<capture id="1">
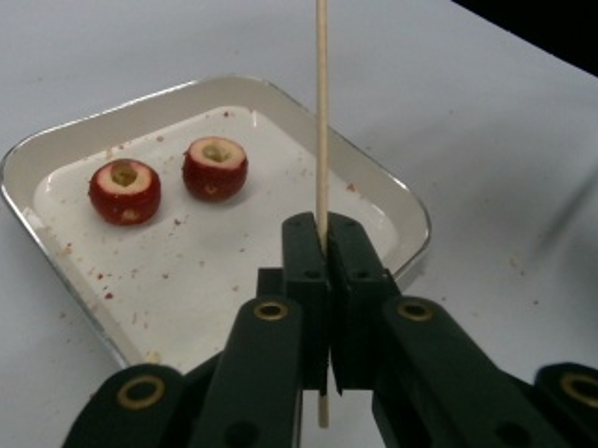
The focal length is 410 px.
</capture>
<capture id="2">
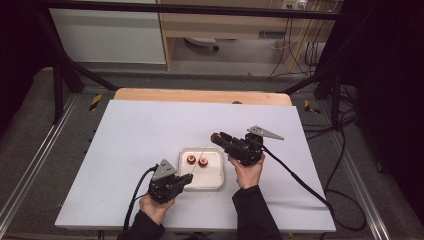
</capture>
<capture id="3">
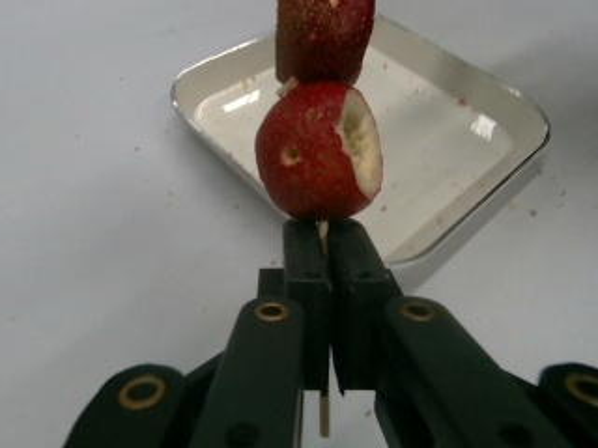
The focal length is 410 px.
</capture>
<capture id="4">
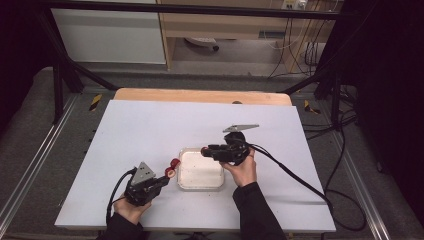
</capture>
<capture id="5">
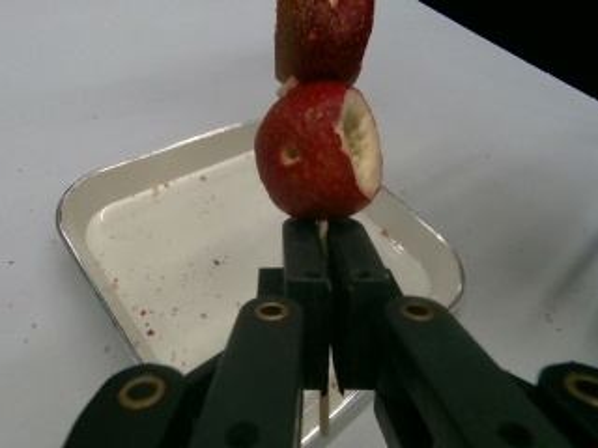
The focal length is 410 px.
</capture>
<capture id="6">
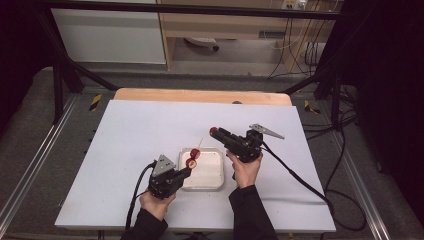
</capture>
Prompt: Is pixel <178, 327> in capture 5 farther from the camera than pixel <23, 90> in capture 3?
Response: No.

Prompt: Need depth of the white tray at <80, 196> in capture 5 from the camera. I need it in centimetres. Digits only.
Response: 18.2

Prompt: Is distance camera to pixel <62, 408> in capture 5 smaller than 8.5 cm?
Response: No.

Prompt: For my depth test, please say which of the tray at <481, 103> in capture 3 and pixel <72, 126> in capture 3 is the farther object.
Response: tray at <481, 103> in capture 3

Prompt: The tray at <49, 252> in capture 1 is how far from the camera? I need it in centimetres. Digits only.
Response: 13.9

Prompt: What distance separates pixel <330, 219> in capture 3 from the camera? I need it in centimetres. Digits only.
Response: 8.9

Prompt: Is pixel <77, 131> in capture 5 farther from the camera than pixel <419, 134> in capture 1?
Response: No.

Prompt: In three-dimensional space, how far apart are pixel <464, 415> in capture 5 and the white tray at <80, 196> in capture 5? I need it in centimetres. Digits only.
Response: 18.3

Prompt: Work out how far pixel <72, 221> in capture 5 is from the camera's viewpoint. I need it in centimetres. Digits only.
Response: 17.6

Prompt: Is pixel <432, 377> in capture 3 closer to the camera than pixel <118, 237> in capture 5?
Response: Yes.

